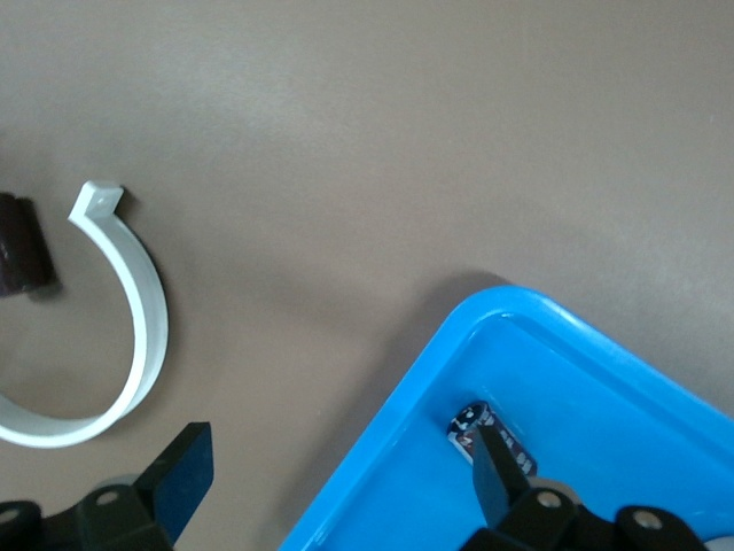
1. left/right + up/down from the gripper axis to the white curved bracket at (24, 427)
Left by 21.8 centimetres; down by 4.6 centimetres.
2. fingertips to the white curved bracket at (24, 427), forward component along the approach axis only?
~12.2 centimetres.
